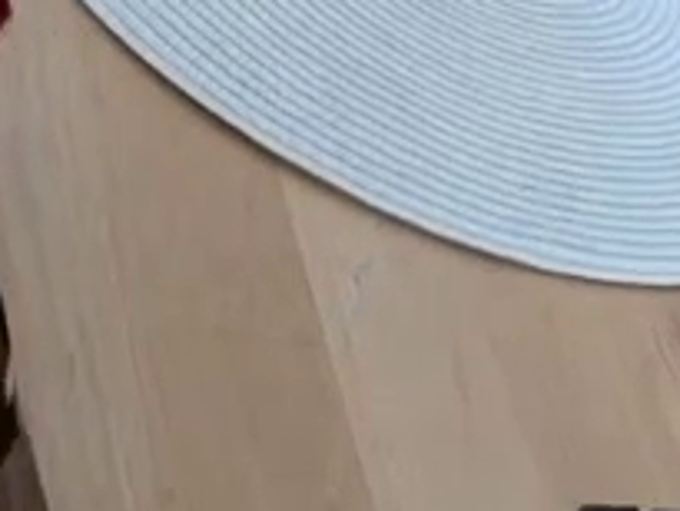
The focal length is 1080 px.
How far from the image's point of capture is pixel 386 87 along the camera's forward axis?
1.120ft

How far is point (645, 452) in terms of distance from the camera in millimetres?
279

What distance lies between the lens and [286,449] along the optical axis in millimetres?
250

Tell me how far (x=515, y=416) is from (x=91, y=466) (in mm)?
105

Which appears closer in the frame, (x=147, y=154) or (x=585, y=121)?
(x=147, y=154)

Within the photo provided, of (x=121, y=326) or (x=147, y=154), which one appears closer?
(x=121, y=326)

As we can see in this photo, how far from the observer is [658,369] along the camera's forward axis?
30.0 cm

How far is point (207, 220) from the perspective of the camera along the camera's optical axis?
28.9cm

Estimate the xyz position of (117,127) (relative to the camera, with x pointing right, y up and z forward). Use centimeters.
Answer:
(-5.7, 3.3, 30.1)

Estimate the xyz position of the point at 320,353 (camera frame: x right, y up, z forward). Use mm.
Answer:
(-4, -25, 271)

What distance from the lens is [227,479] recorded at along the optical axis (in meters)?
0.241

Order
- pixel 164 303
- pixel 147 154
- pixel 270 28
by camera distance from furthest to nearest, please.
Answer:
pixel 270 28 → pixel 147 154 → pixel 164 303

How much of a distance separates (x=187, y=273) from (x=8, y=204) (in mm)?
44

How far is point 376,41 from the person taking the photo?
0.355 meters

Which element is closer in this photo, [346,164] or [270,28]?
[346,164]

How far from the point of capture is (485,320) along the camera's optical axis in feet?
0.964

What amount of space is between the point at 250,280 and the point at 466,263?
0.209ft

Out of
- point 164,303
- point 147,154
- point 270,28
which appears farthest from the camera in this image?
point 270,28

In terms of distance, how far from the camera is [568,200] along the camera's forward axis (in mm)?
333

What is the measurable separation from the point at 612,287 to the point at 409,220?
6.6 centimetres

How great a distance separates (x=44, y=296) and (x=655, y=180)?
0.199m

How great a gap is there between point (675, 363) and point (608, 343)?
0.073 ft

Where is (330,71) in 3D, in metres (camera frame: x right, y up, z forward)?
(-0.001, 0.056, 0.339)
